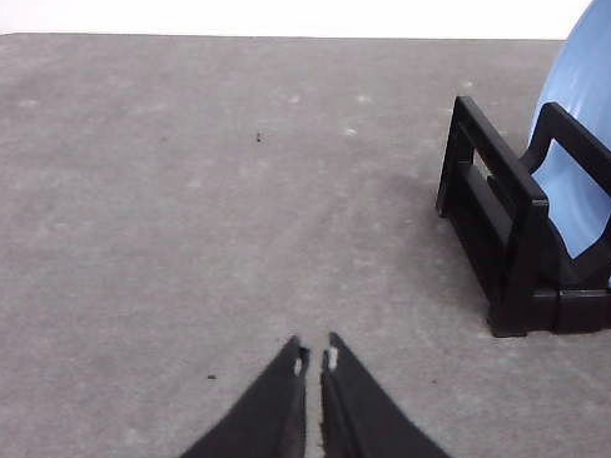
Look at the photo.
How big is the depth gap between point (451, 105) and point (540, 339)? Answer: Approximately 23.8 centimetres
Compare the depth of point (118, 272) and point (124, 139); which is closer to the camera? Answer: Point (118, 272)
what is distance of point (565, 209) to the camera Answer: Approximately 32.7 centimetres
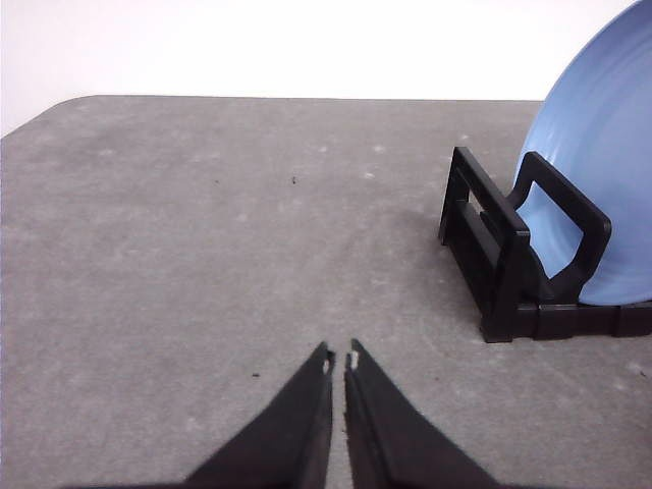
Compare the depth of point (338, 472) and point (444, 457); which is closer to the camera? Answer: Point (444, 457)
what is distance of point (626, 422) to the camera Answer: Approximately 23.6 centimetres
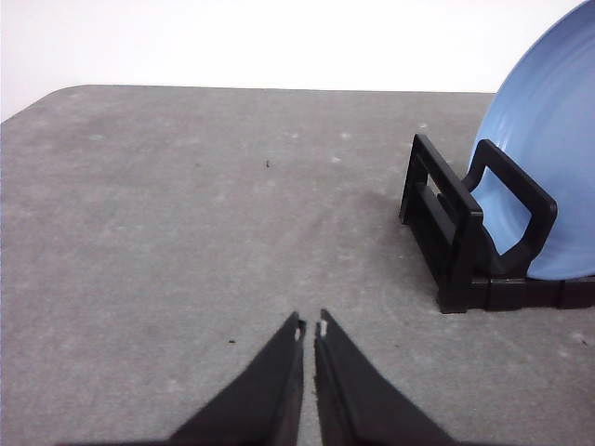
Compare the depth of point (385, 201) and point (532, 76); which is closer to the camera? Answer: Point (532, 76)
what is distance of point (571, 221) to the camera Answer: Approximately 28.8 centimetres
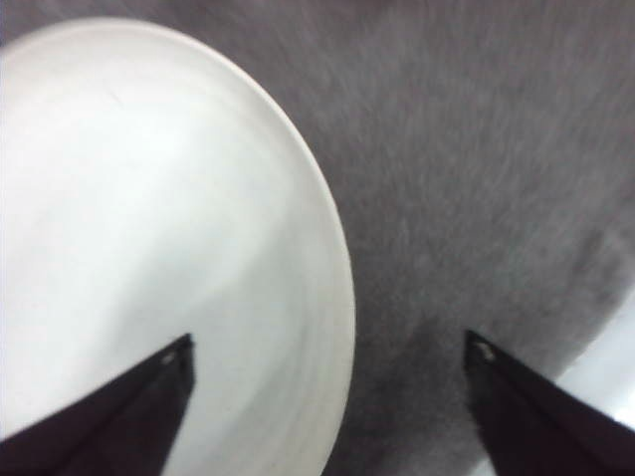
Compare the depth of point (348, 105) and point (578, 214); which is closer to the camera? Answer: Point (578, 214)
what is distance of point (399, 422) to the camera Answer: Approximately 15.0 centimetres
